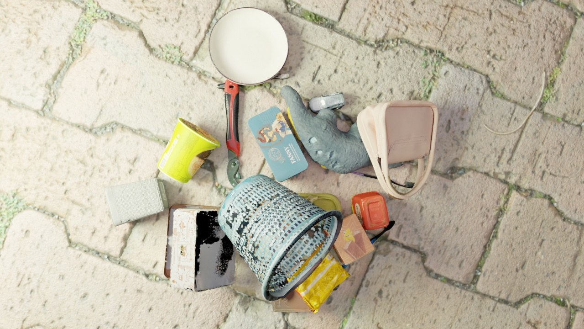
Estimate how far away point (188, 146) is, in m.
0.913
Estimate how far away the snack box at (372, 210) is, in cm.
101.2
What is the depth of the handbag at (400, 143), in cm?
98.8
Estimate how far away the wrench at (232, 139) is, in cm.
101.5
